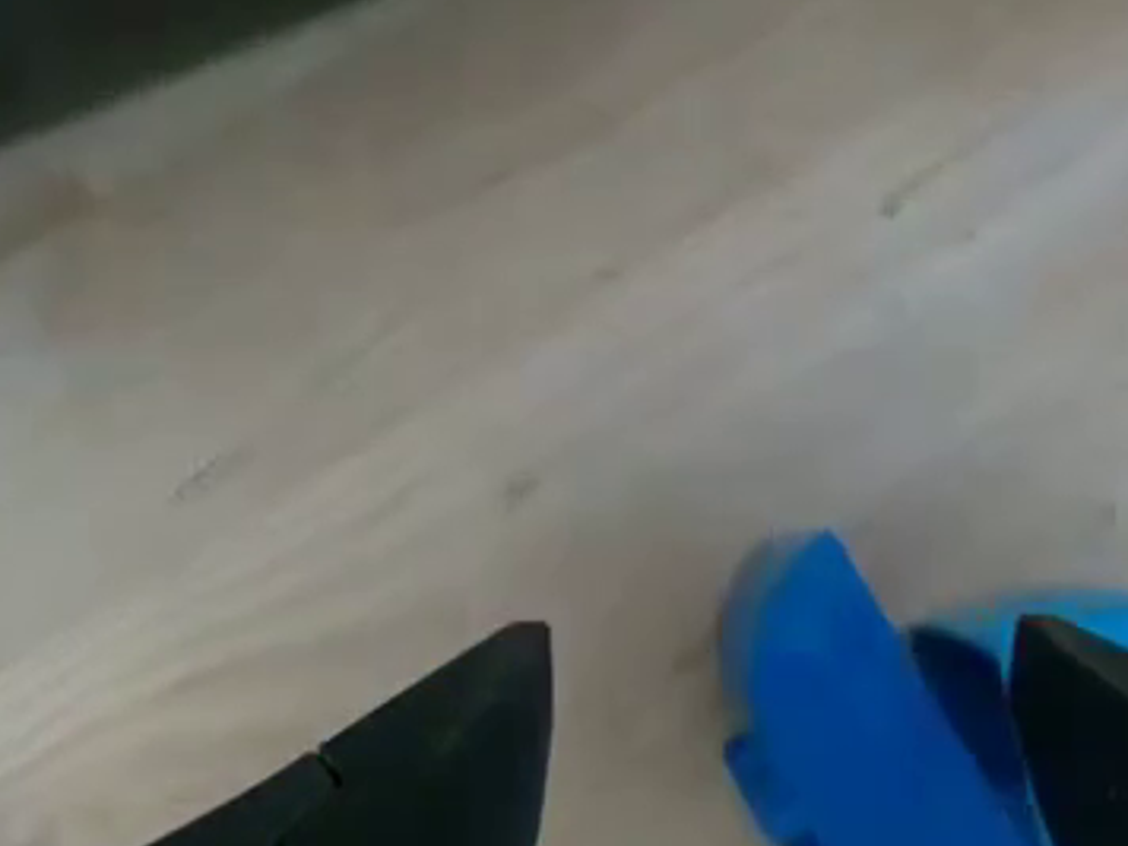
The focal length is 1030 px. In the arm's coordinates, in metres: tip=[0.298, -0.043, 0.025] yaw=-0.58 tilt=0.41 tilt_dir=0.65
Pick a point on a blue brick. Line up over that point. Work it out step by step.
Blue brick: at (879, 781)
Going straight down, the gripper lands at: (722, 622)
Gap right in the picture: about 0.016 m
Gap up in the picture: about -0.017 m
Picture right, in the arm's axes = (cos(yaw), sin(yaw)) = (cos(-0.58), sin(-0.58)) = (0.836, -0.548)
Picture up, in the arm's axes = (-sin(yaw), cos(yaw)) = (0.548, 0.836)
Move = gap right * picture right + gap up * picture up = 0.016 * (0.836, -0.548) + (-0.017) * (0.548, 0.836) = (0.004, -0.023) m
Goal = tip + move = (0.298, -0.043) + (0.004, -0.023) = (0.302, -0.066) m
Distance to move = sqrt(0.004^2 + (-0.023)^2) = 0.023 m
Already lined up (within 0.02 m)? 0.023 >= 0.02, so no
